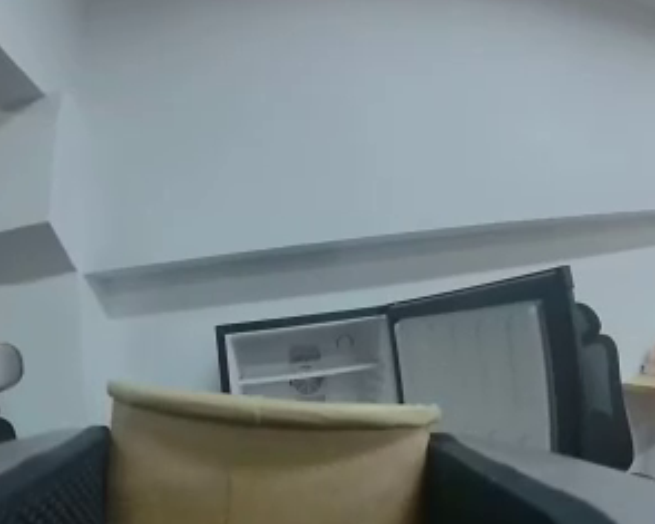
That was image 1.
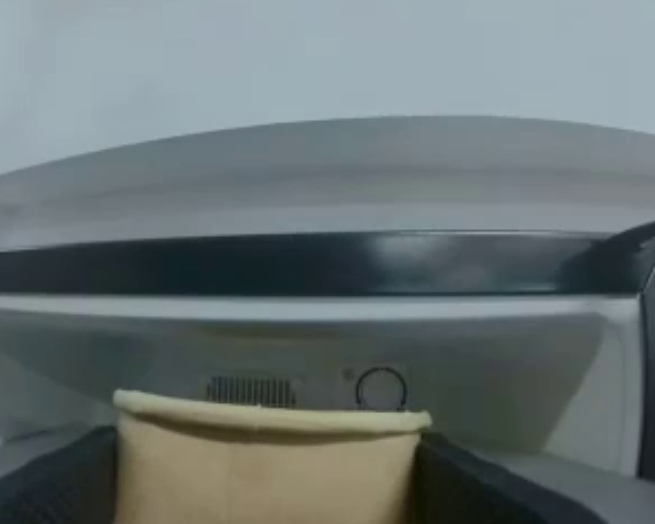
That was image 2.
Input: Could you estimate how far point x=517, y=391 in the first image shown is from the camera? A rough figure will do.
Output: About 45 centimetres from the camera.
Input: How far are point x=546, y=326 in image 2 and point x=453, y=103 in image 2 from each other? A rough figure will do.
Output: roughly 39 centimetres
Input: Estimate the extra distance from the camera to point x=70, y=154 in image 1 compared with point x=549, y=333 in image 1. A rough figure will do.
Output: Roughly 52 centimetres farther from the camera.
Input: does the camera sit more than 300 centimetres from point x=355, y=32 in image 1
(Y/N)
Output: N.
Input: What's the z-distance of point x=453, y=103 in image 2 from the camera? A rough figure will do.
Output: It's 42 centimetres away.
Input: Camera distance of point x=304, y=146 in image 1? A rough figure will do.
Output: The camera is 114 centimetres from point x=304, y=146 in image 1.
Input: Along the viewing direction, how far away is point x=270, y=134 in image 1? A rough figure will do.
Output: Looks like 113 centimetres.
